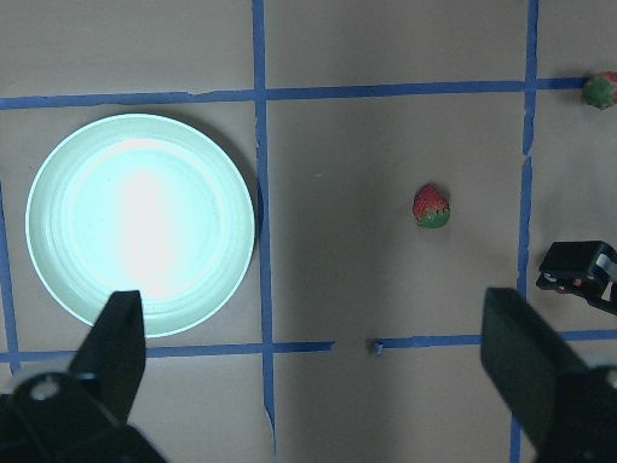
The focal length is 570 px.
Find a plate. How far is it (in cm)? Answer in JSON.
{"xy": [138, 203], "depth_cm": 50.0}
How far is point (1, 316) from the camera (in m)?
0.52
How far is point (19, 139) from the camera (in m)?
0.50
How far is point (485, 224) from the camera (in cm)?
51.5
